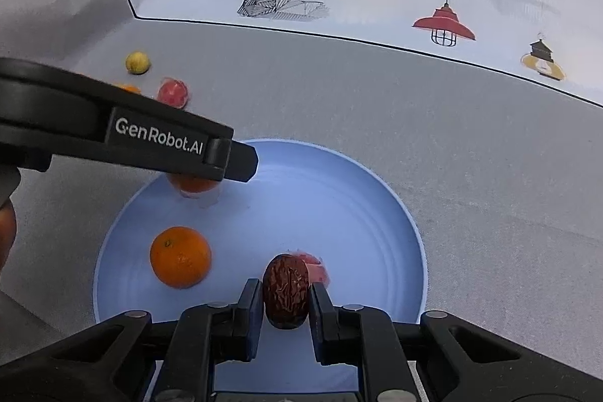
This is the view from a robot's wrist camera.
The vector from the dark wrinkled date located at x=285, y=283 to the red fruit located at x=173, y=92 has a length of 252 mm.
The distance from the camera to the tangerine located at x=179, y=251 is 213 mm.
The real-world width of the tangerine located at x=179, y=251 is close to 38 mm.
